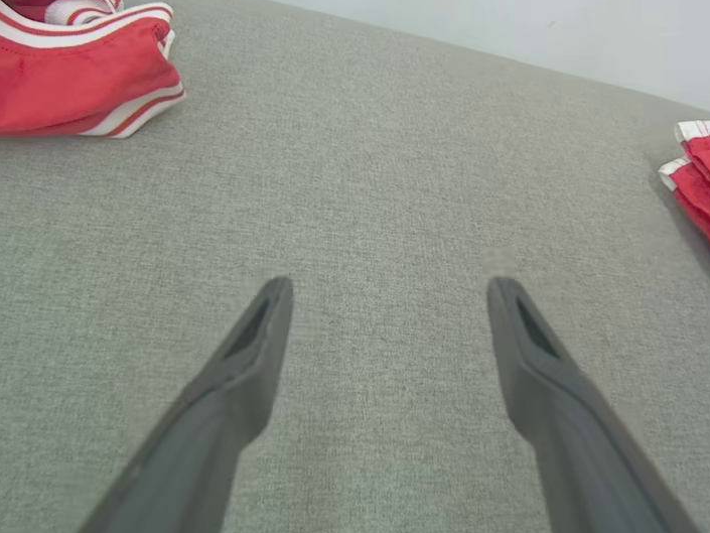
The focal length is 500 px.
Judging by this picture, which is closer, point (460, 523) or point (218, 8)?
point (460, 523)

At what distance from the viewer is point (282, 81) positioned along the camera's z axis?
1.013 feet

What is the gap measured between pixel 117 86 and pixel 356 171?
0.12 m

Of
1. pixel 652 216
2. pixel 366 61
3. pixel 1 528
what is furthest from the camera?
pixel 366 61

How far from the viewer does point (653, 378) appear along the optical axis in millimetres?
239

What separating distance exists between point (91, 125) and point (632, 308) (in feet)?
0.95

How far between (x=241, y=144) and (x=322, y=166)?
45 millimetres

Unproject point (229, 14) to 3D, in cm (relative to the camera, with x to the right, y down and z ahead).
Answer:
(-9.5, -18.8, 36.0)

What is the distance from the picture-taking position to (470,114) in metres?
0.34

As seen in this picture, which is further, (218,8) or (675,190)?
(218,8)

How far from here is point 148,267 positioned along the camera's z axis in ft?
0.69

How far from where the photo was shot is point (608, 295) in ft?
0.85

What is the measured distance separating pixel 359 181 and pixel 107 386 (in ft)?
0.49

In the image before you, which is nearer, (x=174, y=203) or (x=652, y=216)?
(x=174, y=203)

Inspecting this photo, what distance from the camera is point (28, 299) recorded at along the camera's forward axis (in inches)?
7.62

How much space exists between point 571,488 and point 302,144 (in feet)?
0.78

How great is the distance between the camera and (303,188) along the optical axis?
0.25 meters

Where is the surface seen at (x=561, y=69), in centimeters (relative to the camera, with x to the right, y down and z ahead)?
(27.8, -26.7, 63.2)

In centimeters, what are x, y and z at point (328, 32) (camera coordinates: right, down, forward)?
(-2.1, -18.4, 37.6)

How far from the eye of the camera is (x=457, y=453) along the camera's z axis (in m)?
0.20

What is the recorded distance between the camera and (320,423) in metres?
0.19

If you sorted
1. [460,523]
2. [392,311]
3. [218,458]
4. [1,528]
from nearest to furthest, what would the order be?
[218,458] → [1,528] → [460,523] → [392,311]

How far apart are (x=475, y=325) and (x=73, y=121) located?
206 millimetres
